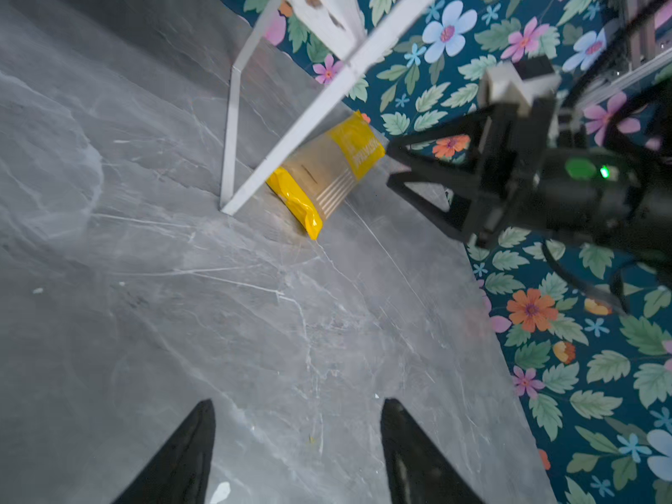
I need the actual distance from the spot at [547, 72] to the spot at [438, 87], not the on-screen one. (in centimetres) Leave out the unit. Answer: 40.5
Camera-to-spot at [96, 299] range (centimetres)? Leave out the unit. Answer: 15.2
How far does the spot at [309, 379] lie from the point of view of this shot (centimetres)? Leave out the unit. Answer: 24.5
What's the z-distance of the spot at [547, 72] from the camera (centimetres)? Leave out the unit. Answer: 25.0
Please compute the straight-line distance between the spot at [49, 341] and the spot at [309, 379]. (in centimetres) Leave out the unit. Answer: 18.1
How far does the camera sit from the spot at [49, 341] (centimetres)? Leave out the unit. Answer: 13.1
